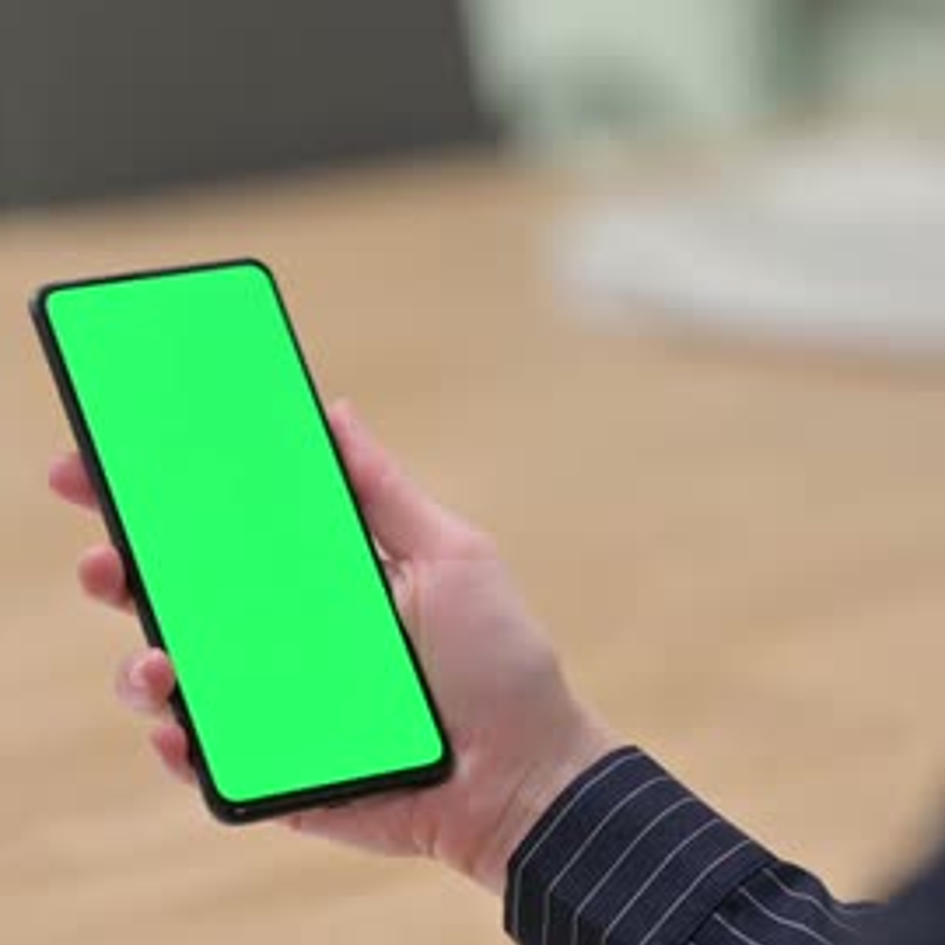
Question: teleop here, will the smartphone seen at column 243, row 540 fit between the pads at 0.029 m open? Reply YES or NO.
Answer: NO.

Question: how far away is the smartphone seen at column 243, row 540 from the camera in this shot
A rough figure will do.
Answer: 1.5 m.

